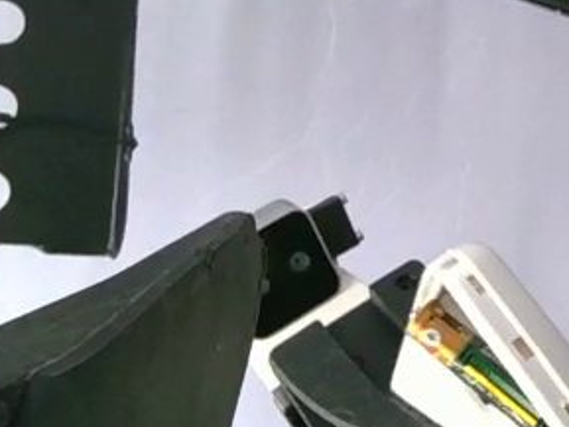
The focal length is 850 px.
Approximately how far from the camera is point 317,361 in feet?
1.002

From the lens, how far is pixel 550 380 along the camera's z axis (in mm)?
169

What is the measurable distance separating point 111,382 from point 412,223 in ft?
2.216

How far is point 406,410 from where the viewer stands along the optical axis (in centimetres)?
26.0

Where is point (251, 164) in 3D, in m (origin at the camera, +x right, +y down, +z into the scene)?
(-0.026, -0.043, 0.756)

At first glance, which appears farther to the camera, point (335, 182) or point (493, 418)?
point (335, 182)

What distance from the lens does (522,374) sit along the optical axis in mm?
171

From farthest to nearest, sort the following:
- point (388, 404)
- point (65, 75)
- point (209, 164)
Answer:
1. point (209, 164)
2. point (65, 75)
3. point (388, 404)

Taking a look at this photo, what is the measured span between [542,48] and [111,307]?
0.718 meters

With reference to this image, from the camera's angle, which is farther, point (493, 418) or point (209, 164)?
point (209, 164)

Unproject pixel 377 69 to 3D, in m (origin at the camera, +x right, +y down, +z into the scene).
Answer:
(0.082, -0.128, 0.757)

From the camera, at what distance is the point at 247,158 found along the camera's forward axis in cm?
75.5

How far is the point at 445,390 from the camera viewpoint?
22.0 centimetres

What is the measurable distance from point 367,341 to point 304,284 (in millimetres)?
43

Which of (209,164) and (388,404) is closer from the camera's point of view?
(388,404)

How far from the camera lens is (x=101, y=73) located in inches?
18.01

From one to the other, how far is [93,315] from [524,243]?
70.4 cm

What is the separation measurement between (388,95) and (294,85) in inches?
3.27

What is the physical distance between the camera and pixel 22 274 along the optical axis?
75.3 cm

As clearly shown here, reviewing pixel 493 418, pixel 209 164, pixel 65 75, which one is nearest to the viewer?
pixel 493 418

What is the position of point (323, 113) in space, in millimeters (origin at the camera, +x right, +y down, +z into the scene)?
(35, -88, 756)

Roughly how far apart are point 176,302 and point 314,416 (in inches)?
7.72

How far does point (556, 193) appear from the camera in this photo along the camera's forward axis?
0.766m
